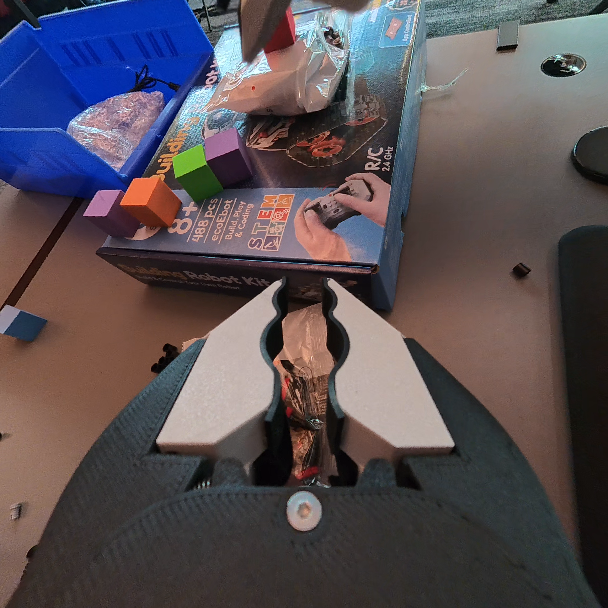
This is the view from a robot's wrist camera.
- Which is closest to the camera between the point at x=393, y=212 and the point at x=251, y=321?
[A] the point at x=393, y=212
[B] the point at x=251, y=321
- [B] the point at x=251, y=321
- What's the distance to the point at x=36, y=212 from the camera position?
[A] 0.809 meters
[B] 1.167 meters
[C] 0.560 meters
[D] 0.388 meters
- [D] 0.388 meters
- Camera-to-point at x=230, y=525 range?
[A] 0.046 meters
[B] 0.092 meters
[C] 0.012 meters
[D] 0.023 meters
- [A] 0.046 meters
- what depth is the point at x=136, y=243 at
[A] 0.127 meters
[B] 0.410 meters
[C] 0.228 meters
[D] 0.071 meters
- [C] 0.228 meters
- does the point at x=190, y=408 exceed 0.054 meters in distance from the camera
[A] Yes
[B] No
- [A] Yes
